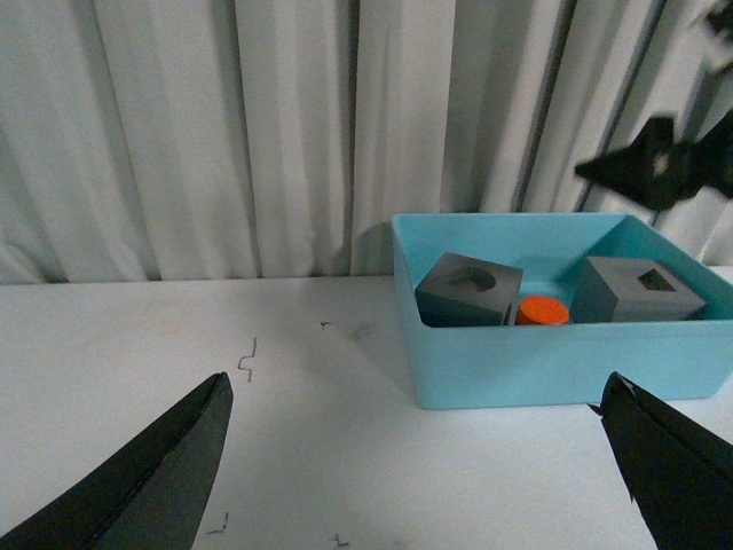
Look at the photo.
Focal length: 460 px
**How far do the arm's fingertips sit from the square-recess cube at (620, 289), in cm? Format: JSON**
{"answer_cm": 43.9}

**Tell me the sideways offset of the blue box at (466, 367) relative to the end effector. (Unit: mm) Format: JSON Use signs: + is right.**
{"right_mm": 78}

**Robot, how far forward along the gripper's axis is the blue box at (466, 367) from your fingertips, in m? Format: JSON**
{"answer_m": 0.228}

